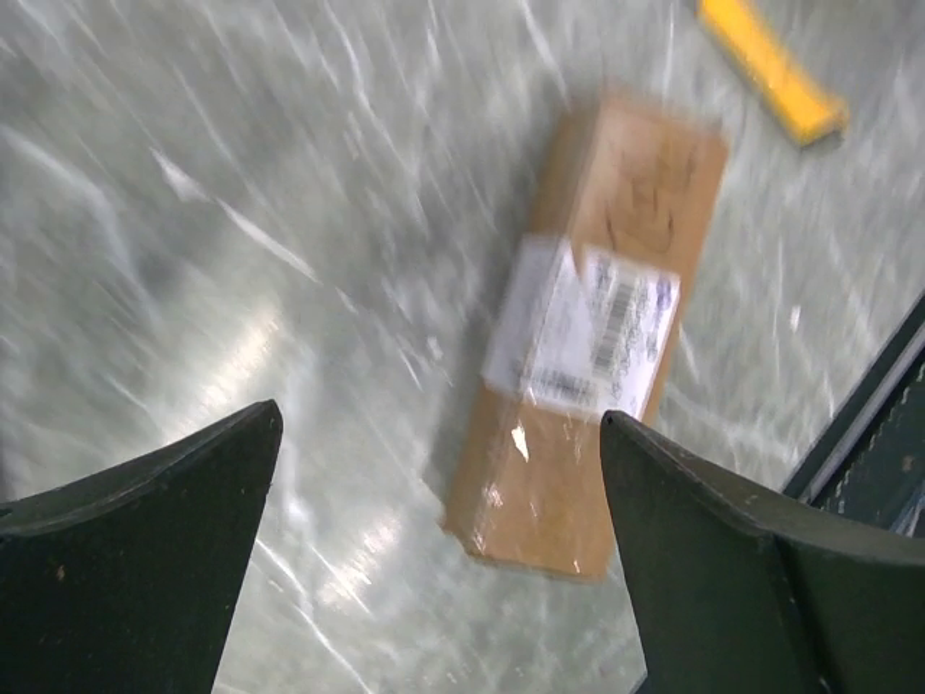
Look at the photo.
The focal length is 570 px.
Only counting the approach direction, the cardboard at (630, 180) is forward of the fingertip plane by 0.152 metres.
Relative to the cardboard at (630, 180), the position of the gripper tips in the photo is lower.
